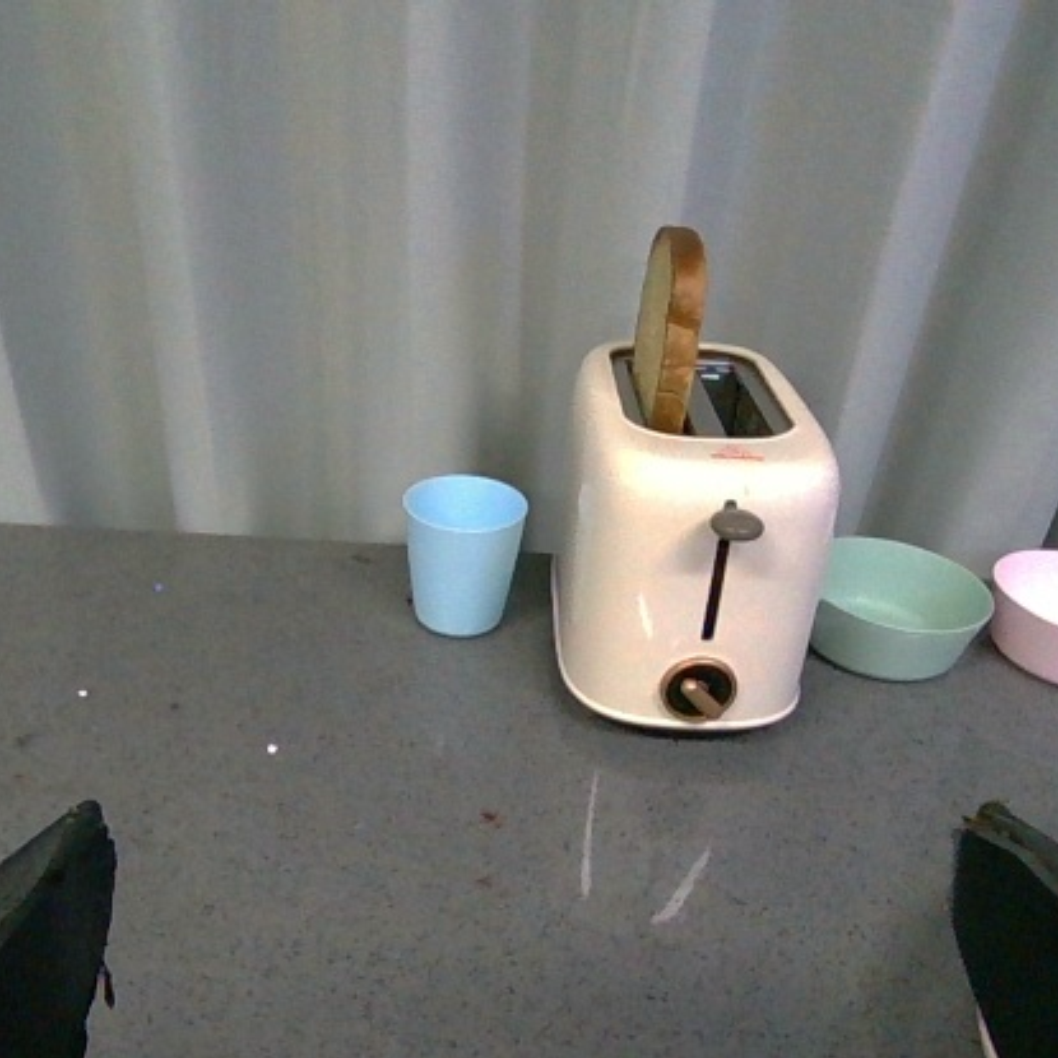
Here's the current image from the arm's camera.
Rotate the picture 90 degrees anticlockwise: which edge, bottom or top, is the green bowl near (906, 636) now closer to?
Top.
Which side of the toaster do I nudge, left or right, so it ends up closer to the middle of the image?
Right.
If the goal is to get the toaster nearer the photo's vertical midline, should I tap its right or left side?
Right.
